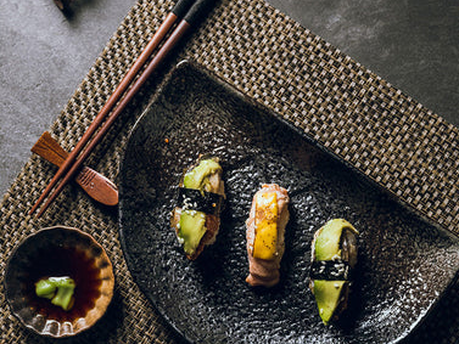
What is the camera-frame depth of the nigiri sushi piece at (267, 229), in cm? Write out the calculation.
Opposite edges: (273, 184), (257, 286)
True span parallel to the image plane ≈ 7.4 cm
Span in the image = √((273 - 257)² + (286 - 184)²) = 103 px
Focal length ≈ 1060 px
Depth = focal length · true span / span in the image = 1060 · 7.4 / 103 = 76.2 cm
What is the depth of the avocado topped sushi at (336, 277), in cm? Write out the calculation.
Opposite edges: (333, 218), (327, 324)
True span parallel to the image plane ≈ 7.5 cm
Span in the image = √((333 - 327)² + (324 - 218)²) = 106 px
Depth = focal length · true span / span in the image = 1060 · 7.5 / 106 = 75.0 cm
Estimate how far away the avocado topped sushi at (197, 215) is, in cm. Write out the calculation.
Opposite edges: (210, 157), (191, 260)
True span parallel to the image plane ≈ 7.5 cm
Span in the image = √((210 - 191)² + (260 - 157)²) = 105 px
Depth = focal length · true span / span in the image = 1060 · 7.5 / 105 = 75.7 cm
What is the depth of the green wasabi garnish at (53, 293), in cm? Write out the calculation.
Opposite edges: (35, 292), (74, 292)
True span parallel to the image plane ≈ 2.8 cm
Span in the image = 74 - 35 = 39 px
Depth = focal length · true span / span in the image = 1060 · 2.8 / 39 = 76.1 cm
